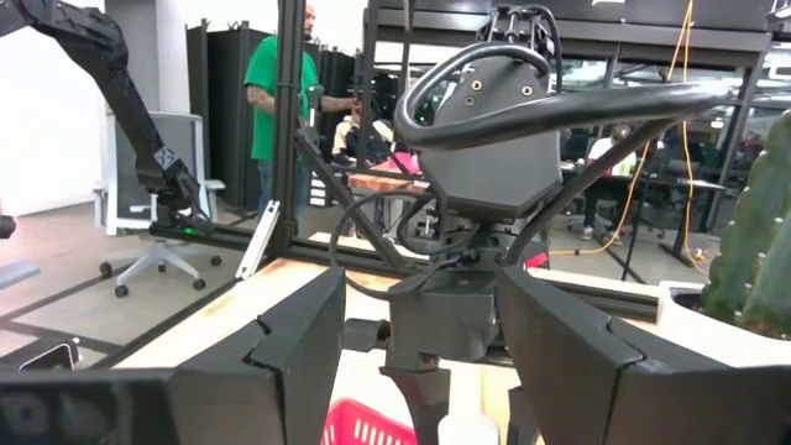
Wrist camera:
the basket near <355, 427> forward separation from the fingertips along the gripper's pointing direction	11.7 cm.
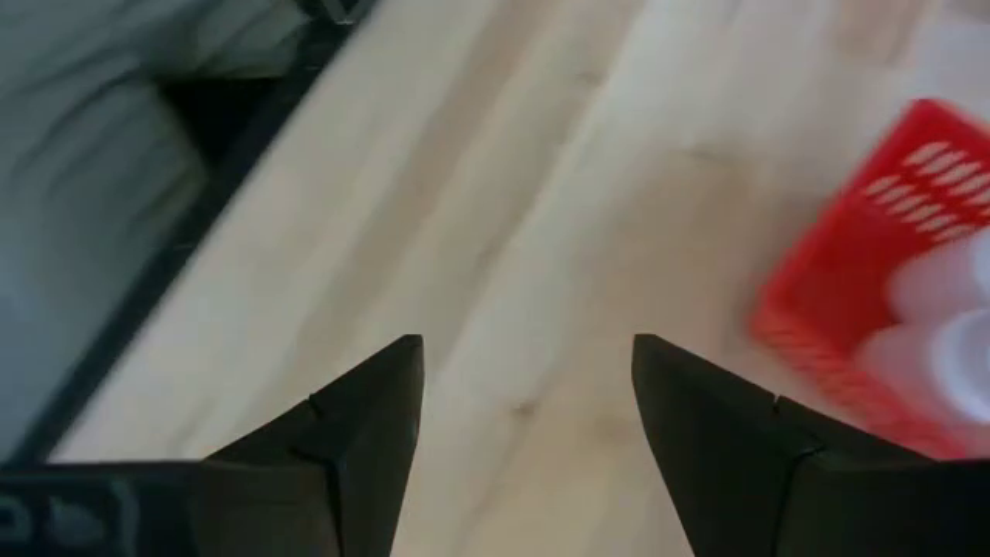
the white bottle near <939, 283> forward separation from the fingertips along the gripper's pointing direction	8.5 cm.
